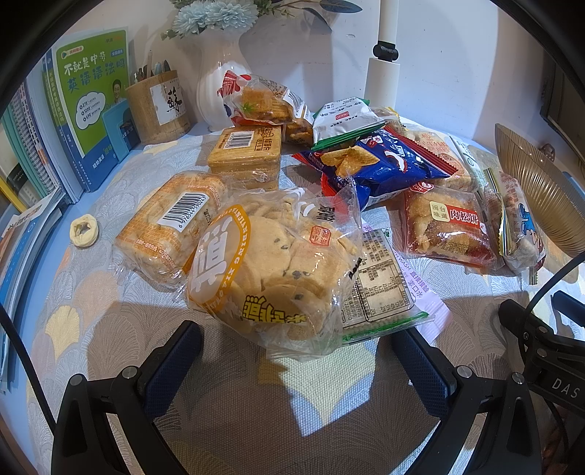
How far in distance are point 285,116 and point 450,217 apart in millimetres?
154

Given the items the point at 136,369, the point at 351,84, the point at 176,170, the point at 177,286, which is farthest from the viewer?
the point at 351,84

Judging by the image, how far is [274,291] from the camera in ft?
0.230

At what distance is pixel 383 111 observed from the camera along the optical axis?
190mm

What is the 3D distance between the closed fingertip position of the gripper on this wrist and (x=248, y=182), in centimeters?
9.9

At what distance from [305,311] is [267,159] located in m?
0.116

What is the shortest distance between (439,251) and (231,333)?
0.131 meters

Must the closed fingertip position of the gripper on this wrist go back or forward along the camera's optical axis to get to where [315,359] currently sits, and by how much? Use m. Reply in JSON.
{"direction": "back", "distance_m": 0.035}

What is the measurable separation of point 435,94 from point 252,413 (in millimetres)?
498

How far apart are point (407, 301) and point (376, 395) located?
4.6 centimetres

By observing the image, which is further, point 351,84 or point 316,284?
point 351,84

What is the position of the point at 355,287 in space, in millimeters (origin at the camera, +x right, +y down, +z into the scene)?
(26, 13, 90)

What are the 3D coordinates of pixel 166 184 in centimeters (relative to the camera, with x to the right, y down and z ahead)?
(-9.2, -5.3, 13.9)

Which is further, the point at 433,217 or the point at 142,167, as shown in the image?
the point at 142,167

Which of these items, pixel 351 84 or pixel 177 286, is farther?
pixel 351 84

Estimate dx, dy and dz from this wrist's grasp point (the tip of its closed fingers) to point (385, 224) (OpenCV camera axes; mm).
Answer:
(64, -57, 13)

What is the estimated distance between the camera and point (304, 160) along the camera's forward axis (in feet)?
0.571

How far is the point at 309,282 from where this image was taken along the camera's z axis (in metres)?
0.072

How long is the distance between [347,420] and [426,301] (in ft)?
0.235

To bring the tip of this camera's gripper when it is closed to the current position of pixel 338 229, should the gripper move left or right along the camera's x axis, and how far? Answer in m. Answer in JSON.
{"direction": "right", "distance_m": 0.019}

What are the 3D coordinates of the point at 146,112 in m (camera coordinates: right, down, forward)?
(-0.219, -0.217, 0.231)

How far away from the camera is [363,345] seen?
9.8 cm

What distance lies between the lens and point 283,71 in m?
0.272

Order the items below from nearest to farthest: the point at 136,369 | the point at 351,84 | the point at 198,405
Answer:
the point at 136,369
the point at 198,405
the point at 351,84

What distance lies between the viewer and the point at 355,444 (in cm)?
7.0

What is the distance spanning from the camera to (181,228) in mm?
111

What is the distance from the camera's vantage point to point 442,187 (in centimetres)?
13.2
